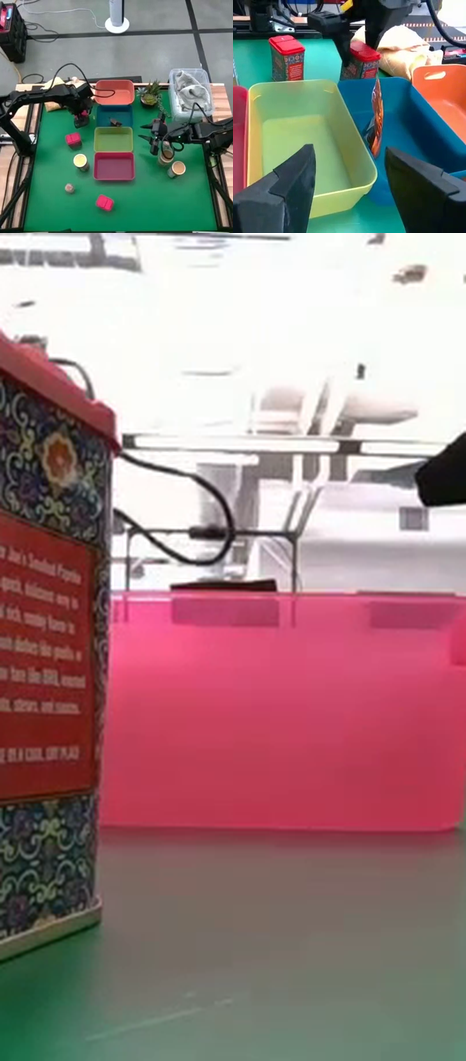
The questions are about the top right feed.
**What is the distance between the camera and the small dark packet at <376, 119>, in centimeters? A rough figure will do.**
Somewhere near 24 centimeters.

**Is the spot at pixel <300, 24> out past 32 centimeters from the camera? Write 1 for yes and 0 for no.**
1

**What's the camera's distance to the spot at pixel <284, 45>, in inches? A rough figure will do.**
Estimated at 14 inches.

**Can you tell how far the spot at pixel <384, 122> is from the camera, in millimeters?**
Close to 377 millimeters.

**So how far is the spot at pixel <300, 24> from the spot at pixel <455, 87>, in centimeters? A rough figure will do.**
Roughly 45 centimeters.

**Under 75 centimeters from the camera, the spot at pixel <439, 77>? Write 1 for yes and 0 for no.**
1

